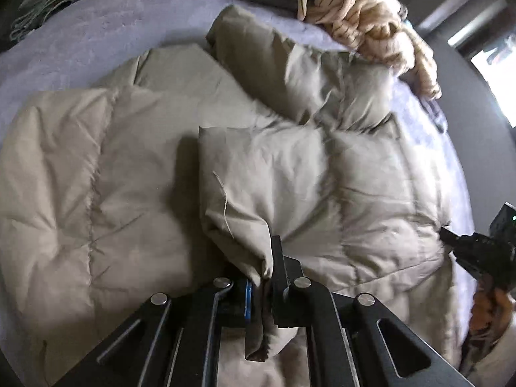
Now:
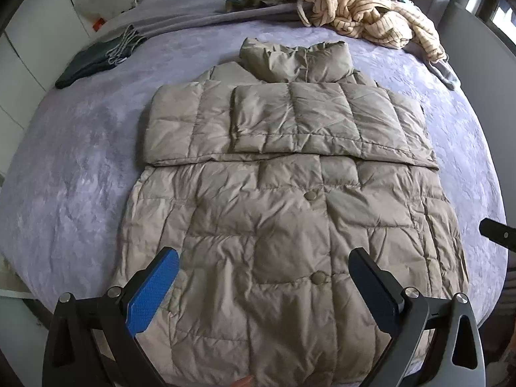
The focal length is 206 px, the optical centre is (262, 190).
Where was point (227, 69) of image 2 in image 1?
[179, 60]
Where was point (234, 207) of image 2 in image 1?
out of view
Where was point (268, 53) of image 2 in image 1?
[287, 44]
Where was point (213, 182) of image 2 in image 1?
out of view
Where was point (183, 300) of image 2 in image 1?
out of view
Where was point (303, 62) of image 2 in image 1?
[336, 81]
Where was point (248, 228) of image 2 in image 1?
out of view
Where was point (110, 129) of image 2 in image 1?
out of view
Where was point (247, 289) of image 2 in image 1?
out of view
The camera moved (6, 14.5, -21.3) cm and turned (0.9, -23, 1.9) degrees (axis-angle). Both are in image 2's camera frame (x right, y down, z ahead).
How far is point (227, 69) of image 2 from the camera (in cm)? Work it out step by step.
Match in image 1: (179, 60)
Lens distortion: too large to triangulate
Depth by eye ≈ 36.6 cm
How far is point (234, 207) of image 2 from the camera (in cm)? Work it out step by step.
Match in image 1: out of view, so can't triangulate
Depth by eye ≈ 26.3 cm
